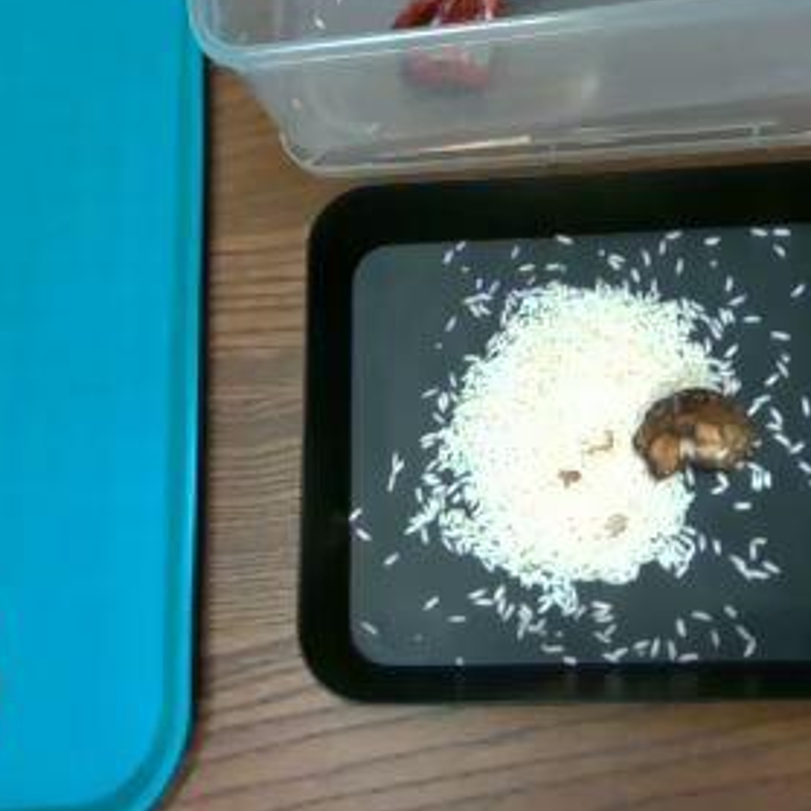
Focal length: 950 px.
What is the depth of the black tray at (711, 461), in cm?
34.4
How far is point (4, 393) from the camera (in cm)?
39.5
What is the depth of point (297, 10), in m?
0.431
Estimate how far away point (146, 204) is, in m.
0.416
